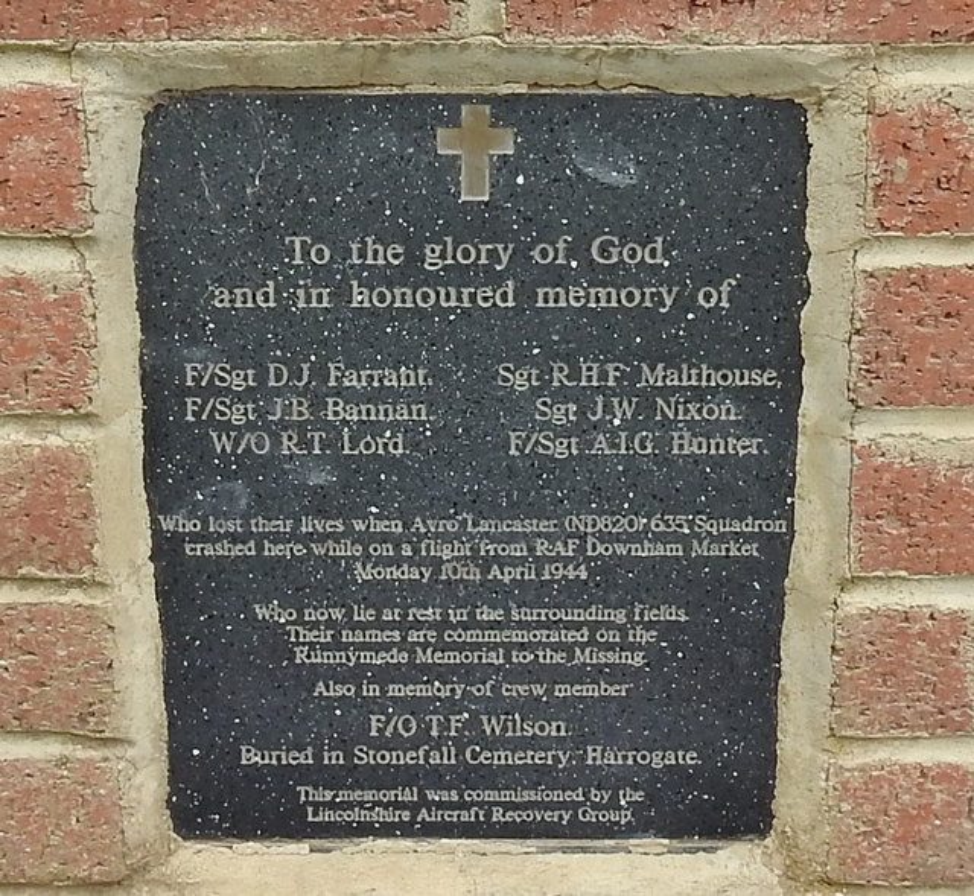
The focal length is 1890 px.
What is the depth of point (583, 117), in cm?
83.5
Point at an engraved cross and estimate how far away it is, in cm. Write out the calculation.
Location: (475, 149)
Edges: (474, 201), (475, 107)
Span in the image = sqrt((475 - 474)**2 + (201 - 107)**2) = 94 px
Real span ~ 4.2 cm
Distance from the camera = focal length * real span / span in the image = 1890 * 4.2 / 94 = 84.4 cm
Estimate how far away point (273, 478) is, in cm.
87.1
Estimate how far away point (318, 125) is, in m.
0.84
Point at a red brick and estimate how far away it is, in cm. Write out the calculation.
Location: (901, 673)
Edges: (836, 676), (968, 671)
Span in the image = sqrt((968 - 836)**2 + (676 - 671)**2) = 132 px
Real span ~ 6.1 cm
Distance from the camera = focal length * real span / span in the image = 1890 * 6.1 / 132 = 87.3 cm
